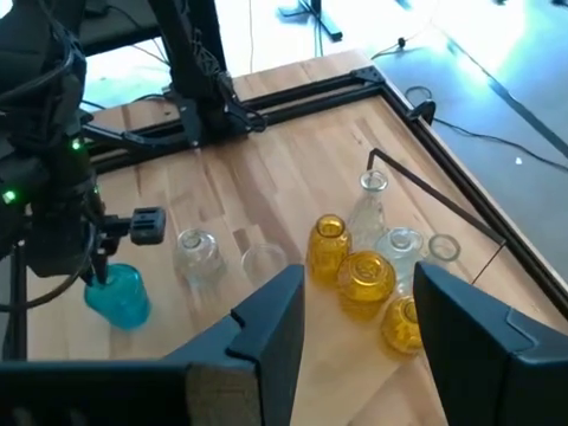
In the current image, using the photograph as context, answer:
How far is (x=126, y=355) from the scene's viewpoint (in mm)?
552

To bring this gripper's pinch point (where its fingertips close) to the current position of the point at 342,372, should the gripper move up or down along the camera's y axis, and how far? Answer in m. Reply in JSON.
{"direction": "down", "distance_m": 0.180}

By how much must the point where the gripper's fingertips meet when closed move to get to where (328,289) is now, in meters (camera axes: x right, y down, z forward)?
(0.042, 0.089, 0.432)

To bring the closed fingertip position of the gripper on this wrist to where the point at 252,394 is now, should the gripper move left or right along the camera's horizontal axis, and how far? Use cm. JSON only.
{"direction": "left", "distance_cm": 2.7}

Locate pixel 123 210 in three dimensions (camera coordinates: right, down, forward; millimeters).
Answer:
(-278, -5, 705)

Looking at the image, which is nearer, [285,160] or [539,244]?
[285,160]

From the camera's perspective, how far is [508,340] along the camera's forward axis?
0.059m

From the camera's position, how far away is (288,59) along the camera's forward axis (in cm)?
227.7

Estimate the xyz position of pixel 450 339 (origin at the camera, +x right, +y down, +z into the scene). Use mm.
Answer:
(35, 27, 78)

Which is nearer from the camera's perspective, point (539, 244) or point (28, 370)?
point (28, 370)

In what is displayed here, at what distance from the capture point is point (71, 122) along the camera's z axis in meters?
0.375

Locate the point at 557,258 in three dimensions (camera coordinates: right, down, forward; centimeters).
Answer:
(115.5, 19.2, 149.9)

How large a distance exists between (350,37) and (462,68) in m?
0.762

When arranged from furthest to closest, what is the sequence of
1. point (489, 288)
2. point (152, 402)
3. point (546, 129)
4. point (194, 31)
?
point (546, 129)
point (194, 31)
point (489, 288)
point (152, 402)

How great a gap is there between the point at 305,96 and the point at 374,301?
1.791 ft

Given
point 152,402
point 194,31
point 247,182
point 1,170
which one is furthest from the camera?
point 247,182

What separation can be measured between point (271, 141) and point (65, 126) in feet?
1.499

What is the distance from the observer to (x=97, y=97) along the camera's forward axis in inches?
85.12

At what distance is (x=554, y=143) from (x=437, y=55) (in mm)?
946

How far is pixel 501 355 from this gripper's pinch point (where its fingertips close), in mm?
51

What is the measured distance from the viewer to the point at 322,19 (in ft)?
8.157

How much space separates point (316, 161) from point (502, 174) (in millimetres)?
1460

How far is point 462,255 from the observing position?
23.81 inches

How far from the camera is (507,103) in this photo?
6.886ft

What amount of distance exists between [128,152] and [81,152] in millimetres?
386

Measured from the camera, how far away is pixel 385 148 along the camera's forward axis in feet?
2.460

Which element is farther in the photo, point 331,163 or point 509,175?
point 509,175
